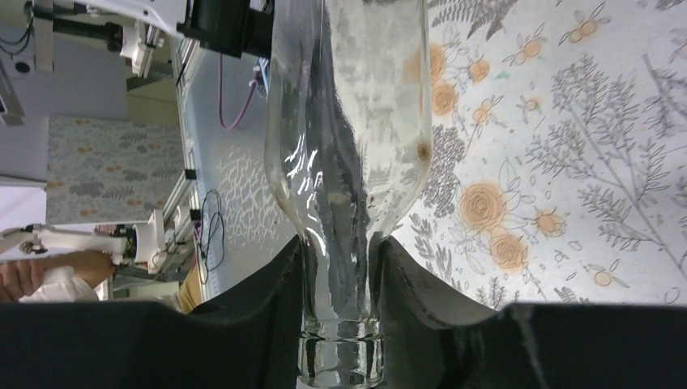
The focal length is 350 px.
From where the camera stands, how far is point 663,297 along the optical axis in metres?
0.207

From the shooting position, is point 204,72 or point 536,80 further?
point 204,72

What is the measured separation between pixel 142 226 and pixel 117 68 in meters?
1.861

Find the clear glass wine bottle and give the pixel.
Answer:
(348,121)

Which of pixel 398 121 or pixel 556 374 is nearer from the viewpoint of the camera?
pixel 556 374

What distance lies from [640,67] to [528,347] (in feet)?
0.864

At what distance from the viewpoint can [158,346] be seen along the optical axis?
38 mm

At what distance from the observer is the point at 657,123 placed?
21.0cm

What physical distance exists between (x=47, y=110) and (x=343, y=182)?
2.543 metres

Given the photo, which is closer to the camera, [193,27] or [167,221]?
[193,27]

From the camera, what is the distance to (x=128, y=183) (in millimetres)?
2017

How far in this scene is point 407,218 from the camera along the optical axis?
35.5cm

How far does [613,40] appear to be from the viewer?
8.93 inches

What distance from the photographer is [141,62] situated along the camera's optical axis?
4.091 ft

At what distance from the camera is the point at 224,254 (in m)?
0.715

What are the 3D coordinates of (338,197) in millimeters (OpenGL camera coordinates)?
(-3, 0, -114)

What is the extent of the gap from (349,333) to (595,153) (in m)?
0.218

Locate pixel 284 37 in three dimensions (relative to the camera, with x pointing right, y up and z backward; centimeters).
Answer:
(-2.1, 5.4, -11.8)
